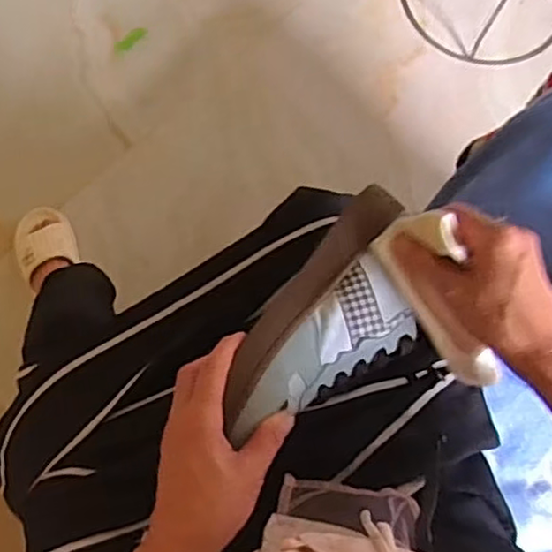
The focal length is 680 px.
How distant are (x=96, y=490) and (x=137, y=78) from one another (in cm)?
97.1

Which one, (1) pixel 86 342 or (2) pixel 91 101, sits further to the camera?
(2) pixel 91 101

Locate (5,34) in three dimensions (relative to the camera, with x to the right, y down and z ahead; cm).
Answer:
(-54.5, -48.7, 133.1)

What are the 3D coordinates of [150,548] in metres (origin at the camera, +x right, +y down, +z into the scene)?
(-0.084, 0.182, 0.447)

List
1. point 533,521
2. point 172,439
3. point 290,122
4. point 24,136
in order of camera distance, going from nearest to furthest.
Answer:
point 172,439
point 533,521
point 24,136
point 290,122

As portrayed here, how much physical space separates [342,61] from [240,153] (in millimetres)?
294

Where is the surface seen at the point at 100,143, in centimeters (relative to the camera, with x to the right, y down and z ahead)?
(-34.7, -26.0, 131.3)

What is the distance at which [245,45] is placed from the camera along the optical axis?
1424 millimetres

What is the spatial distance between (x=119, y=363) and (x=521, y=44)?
3.917ft

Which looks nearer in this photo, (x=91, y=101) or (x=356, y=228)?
(x=356, y=228)

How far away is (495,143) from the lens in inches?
35.92

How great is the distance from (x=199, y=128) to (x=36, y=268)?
438 millimetres

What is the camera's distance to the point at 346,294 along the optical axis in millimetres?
541

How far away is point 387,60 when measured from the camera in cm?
144.2

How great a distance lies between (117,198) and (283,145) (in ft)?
1.165

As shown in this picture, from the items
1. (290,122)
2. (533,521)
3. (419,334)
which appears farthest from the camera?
(290,122)

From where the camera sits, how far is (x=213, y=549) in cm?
44.3

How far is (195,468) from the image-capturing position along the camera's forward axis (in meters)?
0.451

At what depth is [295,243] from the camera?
0.670m

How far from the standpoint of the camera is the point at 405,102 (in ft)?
4.682

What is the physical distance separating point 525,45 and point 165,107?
75.9 cm

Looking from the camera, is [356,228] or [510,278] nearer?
[510,278]

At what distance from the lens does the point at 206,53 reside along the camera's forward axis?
1.399m
